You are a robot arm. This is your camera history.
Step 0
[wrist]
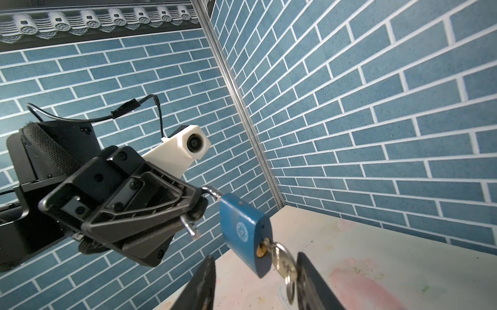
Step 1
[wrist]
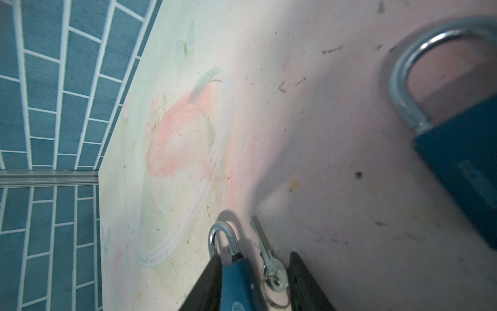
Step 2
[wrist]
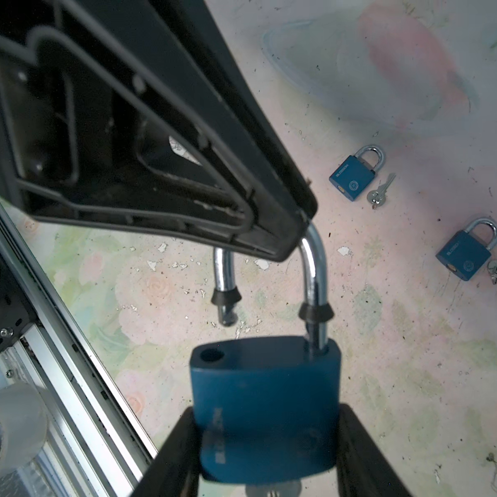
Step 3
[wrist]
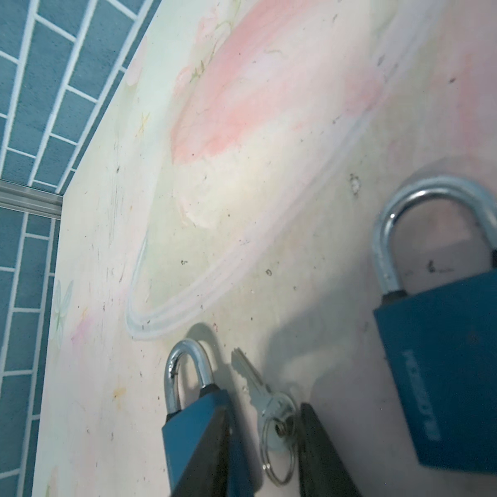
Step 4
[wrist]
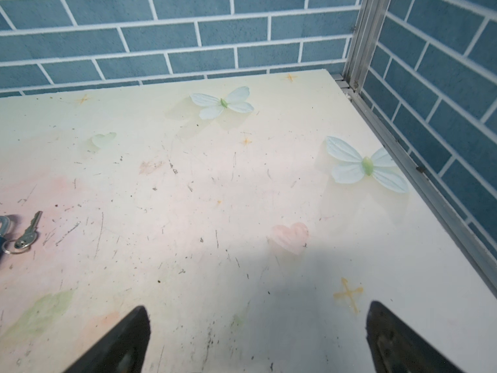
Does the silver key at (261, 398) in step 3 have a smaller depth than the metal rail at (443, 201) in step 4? Yes
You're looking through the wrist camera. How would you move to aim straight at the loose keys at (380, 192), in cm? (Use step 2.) Right 13.8 cm and up 0.8 cm
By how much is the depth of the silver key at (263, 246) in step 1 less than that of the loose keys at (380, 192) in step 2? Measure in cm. 21.4 cm
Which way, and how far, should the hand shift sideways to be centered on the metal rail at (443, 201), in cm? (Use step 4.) Right 25.5 cm
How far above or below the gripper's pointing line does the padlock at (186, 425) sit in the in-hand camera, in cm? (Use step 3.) Down 2.1 cm
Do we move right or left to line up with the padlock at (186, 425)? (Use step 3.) Left
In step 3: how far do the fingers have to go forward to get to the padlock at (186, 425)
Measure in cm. Roughly 1.3 cm
